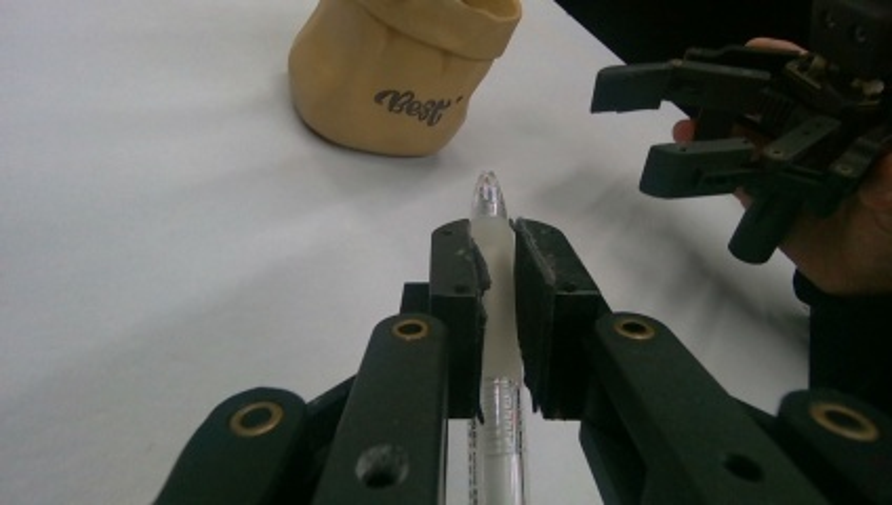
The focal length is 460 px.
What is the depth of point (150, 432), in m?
0.106
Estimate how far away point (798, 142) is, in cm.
18.5
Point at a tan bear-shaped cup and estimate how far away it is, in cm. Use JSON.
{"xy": [392, 57], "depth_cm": 17.2}
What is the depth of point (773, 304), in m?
0.310
